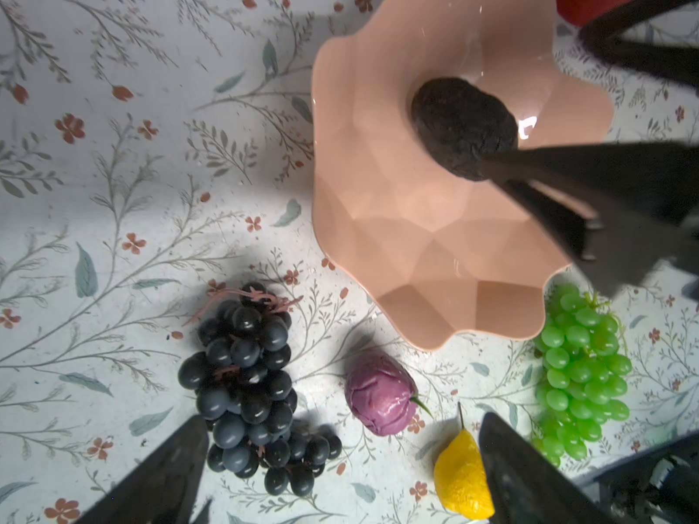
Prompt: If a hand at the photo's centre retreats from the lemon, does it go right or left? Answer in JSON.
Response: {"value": "left"}

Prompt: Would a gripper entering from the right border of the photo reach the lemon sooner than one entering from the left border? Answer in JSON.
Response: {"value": "yes"}

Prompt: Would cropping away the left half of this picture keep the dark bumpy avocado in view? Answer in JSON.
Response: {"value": "yes"}

